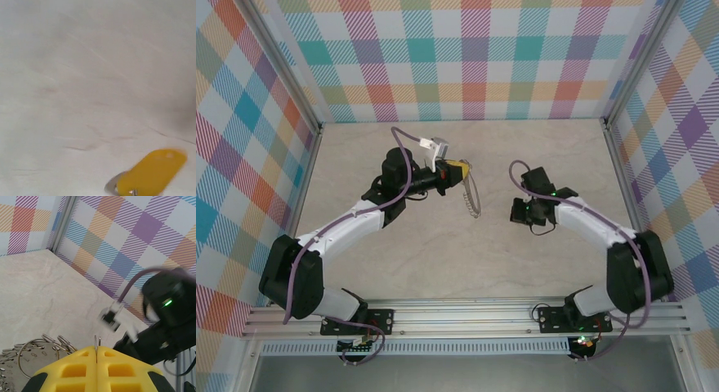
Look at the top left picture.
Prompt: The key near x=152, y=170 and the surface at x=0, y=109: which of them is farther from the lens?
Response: the surface at x=0, y=109

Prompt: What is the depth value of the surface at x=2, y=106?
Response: 20.8cm

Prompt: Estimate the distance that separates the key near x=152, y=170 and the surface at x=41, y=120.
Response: 9.2cm

